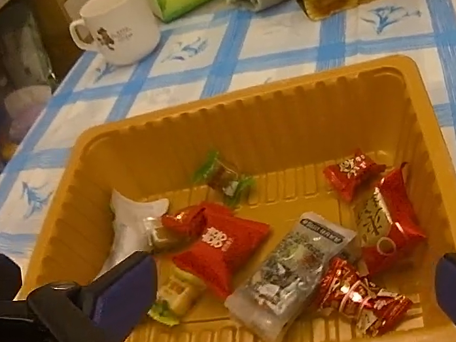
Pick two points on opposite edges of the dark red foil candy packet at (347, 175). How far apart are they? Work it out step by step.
Physical span: about 3.3 cm
Opposite edges: (334, 188), (368, 156)
Apparent span = sqrt((368 - 334)^2 + (188 - 156)^2) = 47 px
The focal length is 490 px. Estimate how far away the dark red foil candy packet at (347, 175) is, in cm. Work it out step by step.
Distance = focal length * physical span / apparent span = 490 * 3.3 / 47 = 34.4 cm
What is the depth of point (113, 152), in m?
0.383
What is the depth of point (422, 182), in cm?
28.3
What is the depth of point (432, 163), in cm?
26.7
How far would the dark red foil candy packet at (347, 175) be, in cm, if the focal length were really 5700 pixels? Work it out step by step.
Distance = focal length * physical span / apparent span = 5700 * 3.3 / 47 = 400.2 cm
